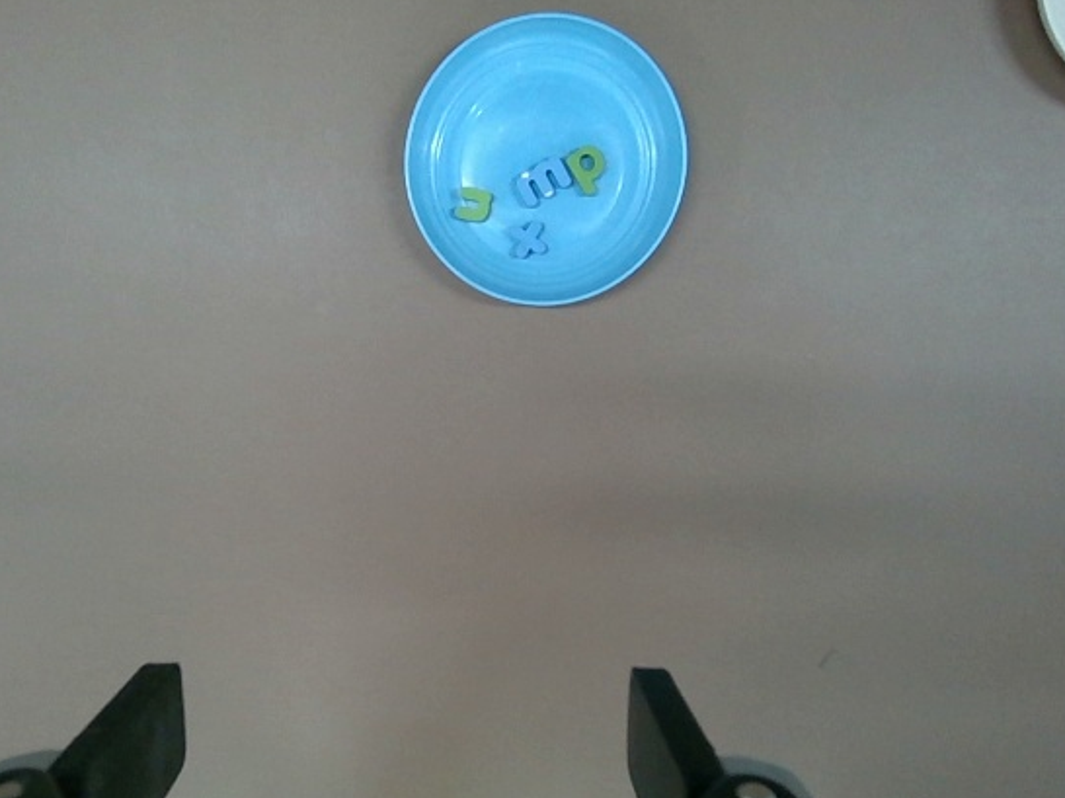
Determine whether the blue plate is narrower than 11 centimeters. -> Nope.
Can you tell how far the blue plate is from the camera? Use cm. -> Looks like 55.1 centimeters.
